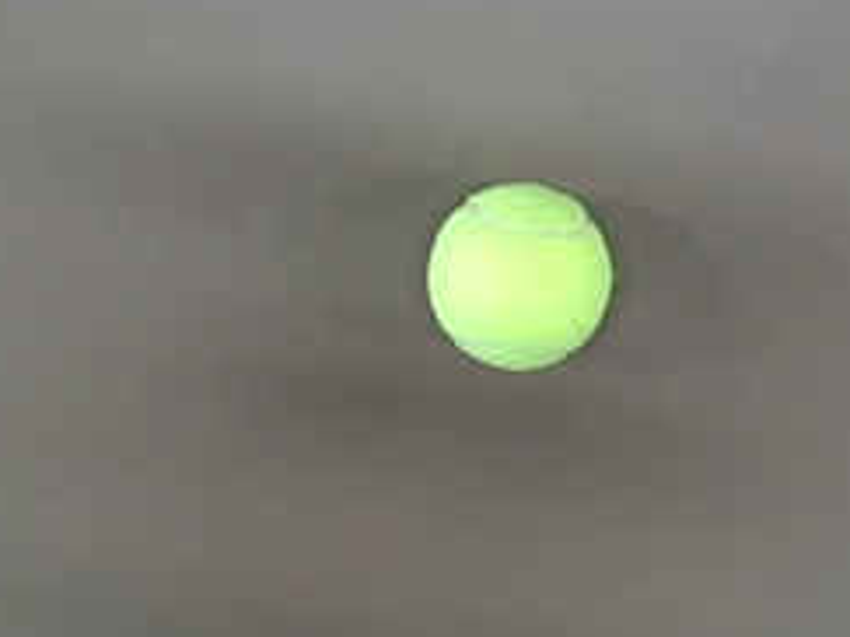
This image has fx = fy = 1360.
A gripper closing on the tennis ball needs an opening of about 6 cm.
